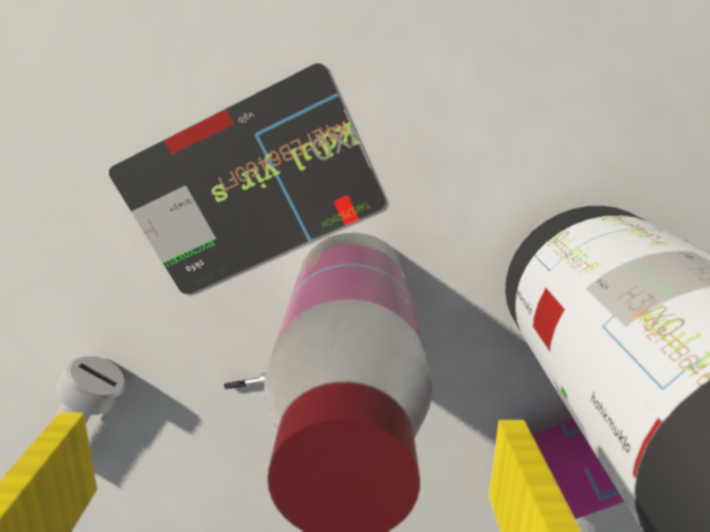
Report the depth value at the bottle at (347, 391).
about 10.5 centimeters
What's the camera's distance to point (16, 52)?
about 17.1 centimeters
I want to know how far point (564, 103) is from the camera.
about 17.5 centimeters
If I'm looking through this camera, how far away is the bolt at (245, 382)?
about 20.9 centimeters
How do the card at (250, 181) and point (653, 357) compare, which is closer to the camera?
point (653, 357)
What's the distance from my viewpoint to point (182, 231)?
about 19.1 centimeters
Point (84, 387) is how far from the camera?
about 19.1 centimeters
